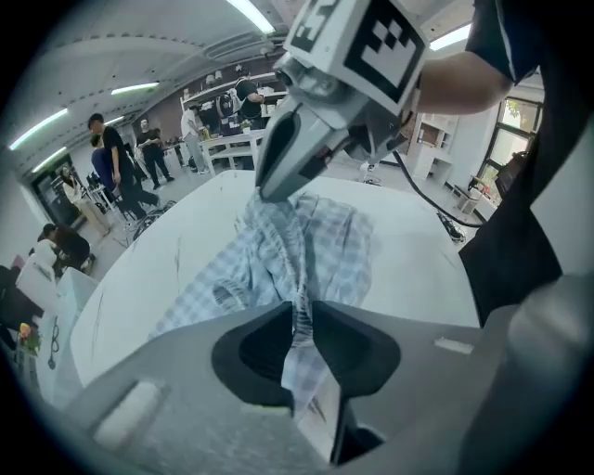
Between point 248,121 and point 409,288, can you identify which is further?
point 248,121

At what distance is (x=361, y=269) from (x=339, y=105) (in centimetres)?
17.3

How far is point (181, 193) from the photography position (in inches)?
80.95

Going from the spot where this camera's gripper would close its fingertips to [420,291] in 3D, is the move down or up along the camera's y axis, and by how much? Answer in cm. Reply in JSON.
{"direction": "down", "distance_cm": 2.9}

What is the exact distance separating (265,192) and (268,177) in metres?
0.015

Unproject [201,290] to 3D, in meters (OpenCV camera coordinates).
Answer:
(-0.131, 0.078, 0.157)

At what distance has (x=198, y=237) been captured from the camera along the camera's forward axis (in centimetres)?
22.8

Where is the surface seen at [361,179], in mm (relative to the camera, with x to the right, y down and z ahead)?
(566, -490, 1183)

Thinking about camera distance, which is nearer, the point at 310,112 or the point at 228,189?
the point at 310,112

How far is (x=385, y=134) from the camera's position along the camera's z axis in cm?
8.7

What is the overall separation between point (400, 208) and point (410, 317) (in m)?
0.256

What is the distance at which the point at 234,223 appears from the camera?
0.841 ft

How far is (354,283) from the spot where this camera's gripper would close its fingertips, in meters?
0.074

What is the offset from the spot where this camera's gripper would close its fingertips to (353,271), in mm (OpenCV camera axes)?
(59, -5, 56)

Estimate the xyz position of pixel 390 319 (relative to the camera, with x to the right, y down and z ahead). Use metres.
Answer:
(0.049, 0.047, 0.061)

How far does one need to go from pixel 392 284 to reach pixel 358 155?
0.167 metres

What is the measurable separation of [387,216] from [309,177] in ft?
0.762

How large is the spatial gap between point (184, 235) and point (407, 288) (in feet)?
1.286

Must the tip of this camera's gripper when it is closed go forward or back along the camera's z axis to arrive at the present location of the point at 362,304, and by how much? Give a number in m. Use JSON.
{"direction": "forward", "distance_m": 0.035}

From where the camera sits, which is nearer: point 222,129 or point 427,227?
point 427,227

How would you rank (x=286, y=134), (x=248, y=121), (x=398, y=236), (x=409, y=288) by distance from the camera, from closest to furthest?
(x=286, y=134)
(x=409, y=288)
(x=398, y=236)
(x=248, y=121)

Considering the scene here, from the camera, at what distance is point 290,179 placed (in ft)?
0.378

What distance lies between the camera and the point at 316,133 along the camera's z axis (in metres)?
0.087

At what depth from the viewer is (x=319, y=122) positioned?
0.084m

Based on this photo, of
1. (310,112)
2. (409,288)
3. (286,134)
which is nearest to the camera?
(310,112)

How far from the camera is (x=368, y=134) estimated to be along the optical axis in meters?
0.096

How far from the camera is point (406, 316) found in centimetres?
13.0
